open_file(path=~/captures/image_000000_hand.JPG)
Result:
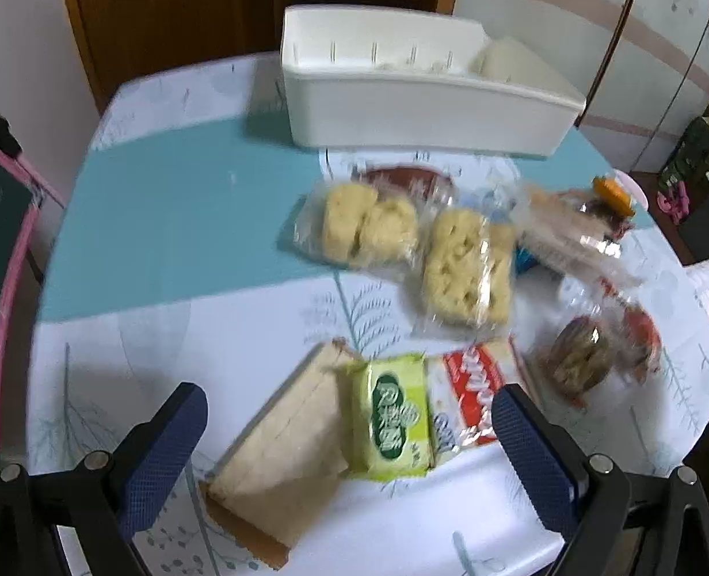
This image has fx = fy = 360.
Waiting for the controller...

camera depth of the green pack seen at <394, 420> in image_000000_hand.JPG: 17.0cm
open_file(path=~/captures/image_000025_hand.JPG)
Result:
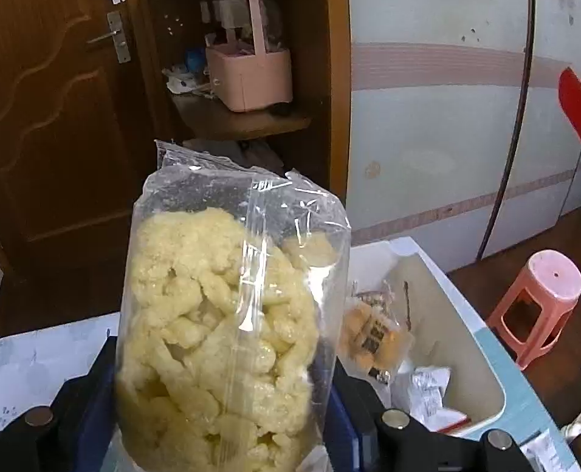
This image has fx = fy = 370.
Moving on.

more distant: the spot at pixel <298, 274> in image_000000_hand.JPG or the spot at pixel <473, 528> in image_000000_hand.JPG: the spot at pixel <298, 274> in image_000000_hand.JPG
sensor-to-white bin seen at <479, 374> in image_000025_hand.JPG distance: 31.8cm
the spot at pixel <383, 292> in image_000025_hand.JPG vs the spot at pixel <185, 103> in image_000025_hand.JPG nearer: the spot at pixel <383, 292> in image_000025_hand.JPG
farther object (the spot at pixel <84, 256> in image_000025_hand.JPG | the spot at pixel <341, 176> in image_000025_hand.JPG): the spot at pixel <84, 256> in image_000025_hand.JPG
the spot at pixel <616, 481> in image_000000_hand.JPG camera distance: 5.6cm
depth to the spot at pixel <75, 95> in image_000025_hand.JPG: 109.9cm
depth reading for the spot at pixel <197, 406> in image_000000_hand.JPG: 9.9cm
